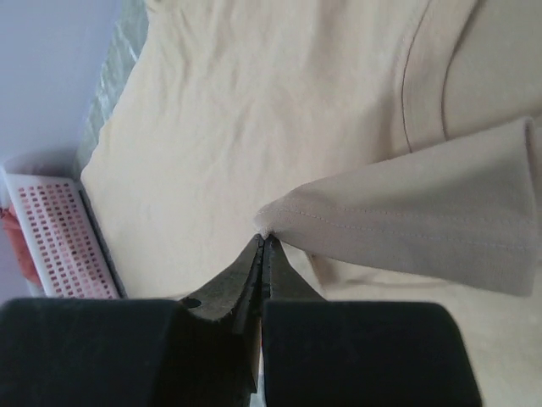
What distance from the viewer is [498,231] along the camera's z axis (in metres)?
0.14

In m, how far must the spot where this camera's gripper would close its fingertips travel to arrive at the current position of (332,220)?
0.04

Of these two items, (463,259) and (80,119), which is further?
(80,119)

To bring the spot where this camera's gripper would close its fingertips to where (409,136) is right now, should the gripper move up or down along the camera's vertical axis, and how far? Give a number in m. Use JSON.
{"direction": "up", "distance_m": 0.051}

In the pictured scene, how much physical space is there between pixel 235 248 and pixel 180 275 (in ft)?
0.43

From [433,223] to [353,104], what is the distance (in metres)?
0.07

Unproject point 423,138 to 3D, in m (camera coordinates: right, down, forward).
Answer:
(0.071, -0.030, 0.160)

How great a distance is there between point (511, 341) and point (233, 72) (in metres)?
0.23

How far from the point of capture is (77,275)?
21.52 inches

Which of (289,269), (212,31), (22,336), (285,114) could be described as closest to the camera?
(22,336)

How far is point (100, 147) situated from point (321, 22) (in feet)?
1.32

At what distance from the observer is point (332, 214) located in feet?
0.55

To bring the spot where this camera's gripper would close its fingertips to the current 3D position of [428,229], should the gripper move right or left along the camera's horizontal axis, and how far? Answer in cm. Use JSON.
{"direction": "right", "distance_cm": 7.9}

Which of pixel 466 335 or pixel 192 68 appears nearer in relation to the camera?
pixel 466 335

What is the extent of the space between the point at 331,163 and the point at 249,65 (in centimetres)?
9.2

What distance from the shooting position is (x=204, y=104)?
10.87 inches

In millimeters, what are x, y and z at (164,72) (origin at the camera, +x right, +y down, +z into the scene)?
(-105, -120, 308)

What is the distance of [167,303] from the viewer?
3.4 cm

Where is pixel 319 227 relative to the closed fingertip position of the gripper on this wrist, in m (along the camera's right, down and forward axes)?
(0.026, -0.006, 0.014)

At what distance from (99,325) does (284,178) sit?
20.3cm

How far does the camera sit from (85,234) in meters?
0.58

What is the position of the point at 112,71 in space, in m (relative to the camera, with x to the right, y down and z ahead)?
(-0.197, -0.155, 0.394)

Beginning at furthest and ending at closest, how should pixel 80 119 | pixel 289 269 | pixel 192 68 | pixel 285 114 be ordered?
pixel 80 119 > pixel 192 68 > pixel 285 114 > pixel 289 269

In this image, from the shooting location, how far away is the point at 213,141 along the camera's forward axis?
28.0 cm

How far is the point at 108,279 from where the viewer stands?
585 mm

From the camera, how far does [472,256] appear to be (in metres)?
0.15
